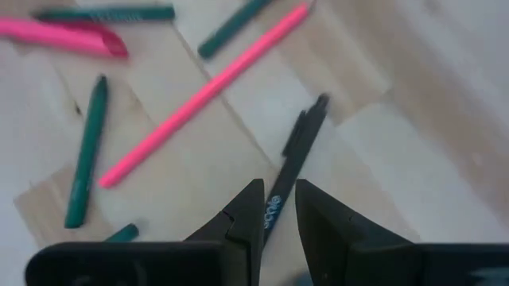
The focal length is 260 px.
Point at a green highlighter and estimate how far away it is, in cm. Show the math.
Position in the image: (98, 106)
Opposite edges: (73, 228), (103, 76)
Apparent size = sqrt((103 - 73)**2 + (228 - 76)**2) = 155 px
Physical size ~ 8.7 cm
Distance = focal length * physical size / apparent size = 260 * 8.7 / 155 = 14.6 cm
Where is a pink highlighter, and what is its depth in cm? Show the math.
Position in the image: (83, 36)
Opposite edges: (62, 47), (66, 23)
Apparent size = sqrt((66 - 62)**2 + (47 - 23)**2) = 24 px
Physical size ~ 1.5 cm
Distance = focal length * physical size / apparent size = 260 * 1.5 / 24 = 16.2 cm
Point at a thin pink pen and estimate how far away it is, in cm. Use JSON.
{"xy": [221, 80], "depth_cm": 15.2}
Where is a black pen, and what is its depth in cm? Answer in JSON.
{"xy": [312, 117], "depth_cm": 14.8}
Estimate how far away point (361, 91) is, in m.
0.156
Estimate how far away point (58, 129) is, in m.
0.151
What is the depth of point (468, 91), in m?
0.156
